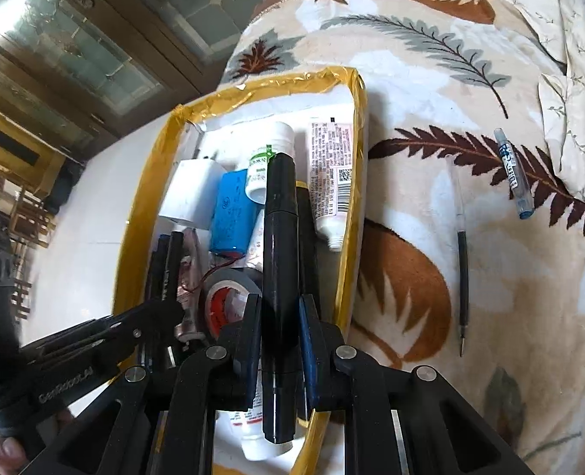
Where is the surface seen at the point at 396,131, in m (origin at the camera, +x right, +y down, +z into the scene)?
(0.078, -0.079, 0.176)

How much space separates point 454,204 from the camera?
0.146m

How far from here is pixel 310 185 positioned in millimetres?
166

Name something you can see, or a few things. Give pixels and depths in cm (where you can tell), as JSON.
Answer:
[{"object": "thick black marker", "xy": [279, 260], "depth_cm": 12.5}, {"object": "thin black pen refill", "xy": [463, 286], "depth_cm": 13.1}, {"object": "small blue-capped tube", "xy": [511, 174]}]

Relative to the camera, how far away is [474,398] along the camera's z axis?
0.348 ft

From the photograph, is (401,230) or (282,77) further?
(282,77)

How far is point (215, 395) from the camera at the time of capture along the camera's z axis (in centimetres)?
6.6

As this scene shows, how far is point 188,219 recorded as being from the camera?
195 mm

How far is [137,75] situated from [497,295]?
1.515 m

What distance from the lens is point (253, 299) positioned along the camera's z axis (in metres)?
0.113

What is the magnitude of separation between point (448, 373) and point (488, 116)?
0.184 metres

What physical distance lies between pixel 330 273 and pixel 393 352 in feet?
0.203

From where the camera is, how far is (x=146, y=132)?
130.6cm

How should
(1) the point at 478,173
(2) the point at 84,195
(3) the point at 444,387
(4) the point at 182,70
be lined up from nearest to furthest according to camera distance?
1. (3) the point at 444,387
2. (1) the point at 478,173
3. (4) the point at 182,70
4. (2) the point at 84,195

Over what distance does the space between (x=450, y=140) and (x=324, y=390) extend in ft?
0.587

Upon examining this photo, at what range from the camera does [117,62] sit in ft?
2.893

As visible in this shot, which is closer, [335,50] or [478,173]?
[478,173]

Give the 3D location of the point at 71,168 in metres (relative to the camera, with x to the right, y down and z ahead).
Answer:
(-1.948, -0.631, 1.693)
